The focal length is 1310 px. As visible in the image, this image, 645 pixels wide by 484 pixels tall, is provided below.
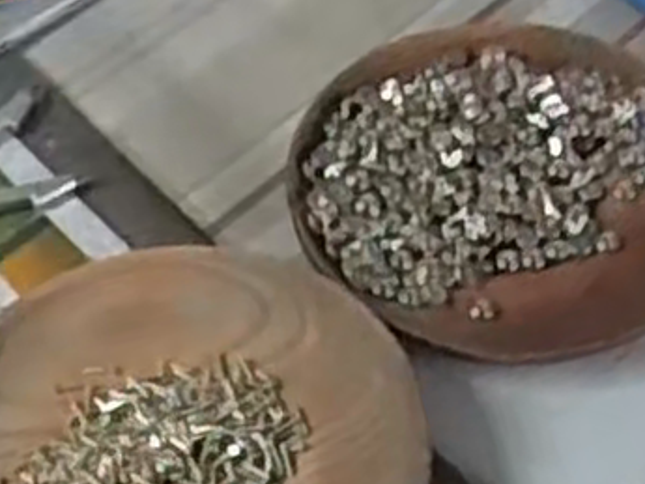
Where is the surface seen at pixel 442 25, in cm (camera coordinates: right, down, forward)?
(3.8, -6.8, 41.5)

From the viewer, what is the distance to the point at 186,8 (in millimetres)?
428

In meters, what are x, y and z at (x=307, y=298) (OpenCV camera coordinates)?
(-0.004, 0.014, 0.332)

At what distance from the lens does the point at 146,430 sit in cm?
30.8

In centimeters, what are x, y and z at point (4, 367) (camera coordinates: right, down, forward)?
(-7.8, 3.1, 32.4)

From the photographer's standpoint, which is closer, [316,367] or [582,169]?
[316,367]

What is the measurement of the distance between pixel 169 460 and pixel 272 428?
2.6 cm

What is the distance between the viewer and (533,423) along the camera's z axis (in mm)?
325

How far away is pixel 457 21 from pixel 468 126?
63 mm

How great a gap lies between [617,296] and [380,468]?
8.2 cm

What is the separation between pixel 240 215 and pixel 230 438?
82mm

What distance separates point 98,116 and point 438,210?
112mm

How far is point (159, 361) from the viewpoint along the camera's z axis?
0.328 m

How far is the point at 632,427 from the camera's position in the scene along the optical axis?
0.323m

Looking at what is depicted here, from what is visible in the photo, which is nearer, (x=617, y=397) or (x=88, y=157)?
(x=617, y=397)

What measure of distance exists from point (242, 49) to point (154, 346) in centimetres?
12.3

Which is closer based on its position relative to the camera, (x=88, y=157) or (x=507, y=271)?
(x=507, y=271)

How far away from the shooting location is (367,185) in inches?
13.77

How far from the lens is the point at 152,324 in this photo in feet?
1.096

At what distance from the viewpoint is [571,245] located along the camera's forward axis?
351mm

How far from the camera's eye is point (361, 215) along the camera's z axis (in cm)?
34.6
